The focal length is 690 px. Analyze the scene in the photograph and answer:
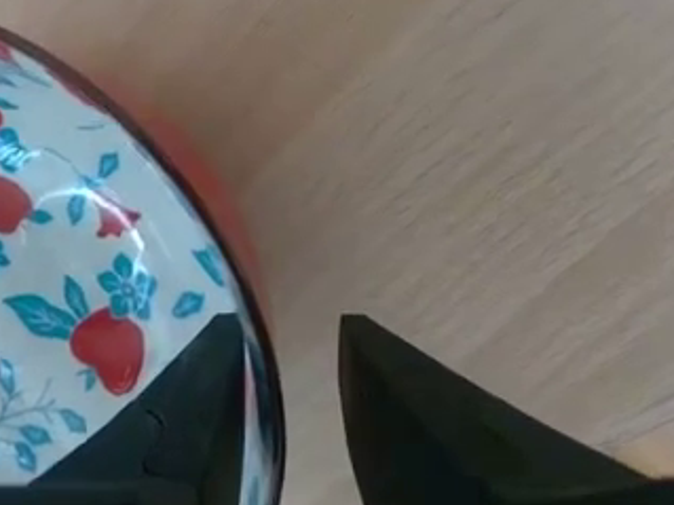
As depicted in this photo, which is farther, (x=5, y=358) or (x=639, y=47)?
(x=5, y=358)

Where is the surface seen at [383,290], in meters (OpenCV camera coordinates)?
(0.009, 0.008, 0.146)

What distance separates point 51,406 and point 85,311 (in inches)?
0.89

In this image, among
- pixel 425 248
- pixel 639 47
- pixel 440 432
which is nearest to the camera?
pixel 440 432

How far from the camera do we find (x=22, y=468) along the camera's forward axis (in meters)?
0.143

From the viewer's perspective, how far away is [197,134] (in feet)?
0.459

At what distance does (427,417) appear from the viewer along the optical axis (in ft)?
0.242

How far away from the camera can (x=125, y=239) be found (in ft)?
0.470

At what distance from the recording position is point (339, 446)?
0.165 meters

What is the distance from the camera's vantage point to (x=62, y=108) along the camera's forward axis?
0.128m

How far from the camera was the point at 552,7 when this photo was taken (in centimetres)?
11.8

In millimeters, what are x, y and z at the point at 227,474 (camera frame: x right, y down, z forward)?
(-13, 25, 77)

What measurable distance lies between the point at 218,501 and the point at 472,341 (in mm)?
86

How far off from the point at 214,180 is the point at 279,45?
32 mm

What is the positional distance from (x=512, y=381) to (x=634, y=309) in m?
0.027

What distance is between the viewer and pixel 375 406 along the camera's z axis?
0.288ft

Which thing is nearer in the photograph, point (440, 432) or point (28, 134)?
point (440, 432)

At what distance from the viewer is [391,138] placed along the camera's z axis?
133 mm

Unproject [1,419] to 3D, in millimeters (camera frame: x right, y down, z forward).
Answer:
(-75, 38, 145)

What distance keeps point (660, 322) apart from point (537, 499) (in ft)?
0.302

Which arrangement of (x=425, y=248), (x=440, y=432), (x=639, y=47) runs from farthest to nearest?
(x=425, y=248)
(x=639, y=47)
(x=440, y=432)

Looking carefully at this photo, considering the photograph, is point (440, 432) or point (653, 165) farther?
point (653, 165)

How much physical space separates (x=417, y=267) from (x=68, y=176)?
0.075 meters
